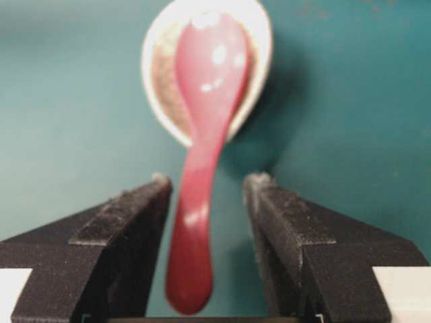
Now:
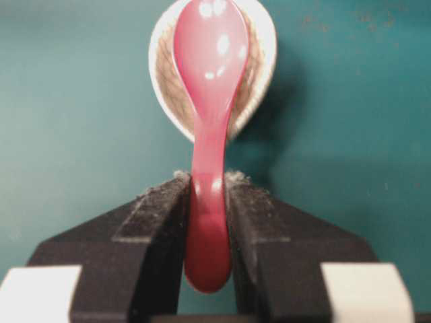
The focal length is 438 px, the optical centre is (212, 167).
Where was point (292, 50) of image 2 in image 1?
[291, 40]
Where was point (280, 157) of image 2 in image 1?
[281, 153]
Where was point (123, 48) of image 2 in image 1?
[121, 52]
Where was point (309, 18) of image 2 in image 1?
[307, 5]
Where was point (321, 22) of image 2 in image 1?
[320, 9]
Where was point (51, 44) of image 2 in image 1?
[51, 53]
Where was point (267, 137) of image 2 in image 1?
[267, 133]
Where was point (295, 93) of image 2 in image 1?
[295, 85]
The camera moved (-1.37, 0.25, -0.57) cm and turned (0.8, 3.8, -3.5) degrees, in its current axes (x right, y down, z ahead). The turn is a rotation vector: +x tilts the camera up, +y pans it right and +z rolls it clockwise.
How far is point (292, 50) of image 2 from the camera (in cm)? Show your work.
Match in image 1: (291, 40)
Lens distortion: small
Corrected for the turn = (291, 40) rotated by (-0.8, -3.8, 3.5) degrees = (268, 52)
Parallax in x = 268 - 292 = -24 px
Pixels from centre = 268 - 212 = 56 px
Depth = (focal length * move right - pixels from centre * move ahead) / parallax = (438 * (-1.37) - 56 * (-0.57)) / (-24) = (-600.06 - (-31.92)) / (-24) = -568.14 / (-24) = 23.7 cm
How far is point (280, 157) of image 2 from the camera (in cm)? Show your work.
Match in image 1: (281, 153)
Lens distortion: small
Corrected for the turn = (281, 153) rotated by (-0.8, -3.8, 3.5) degrees = (252, 163)
Parallax in x = 252 - 280 = -28 px
Pixels from centre = 252 - 212 = 40 px
Depth = (focal length * move right - pixels from centre * move ahead) / parallax = (438 * (-1.37) - 40 * (-0.57)) / (-28) = (-600.06 - (-22.8)) / (-28) = -577.26 / (-28) = 20.6 cm
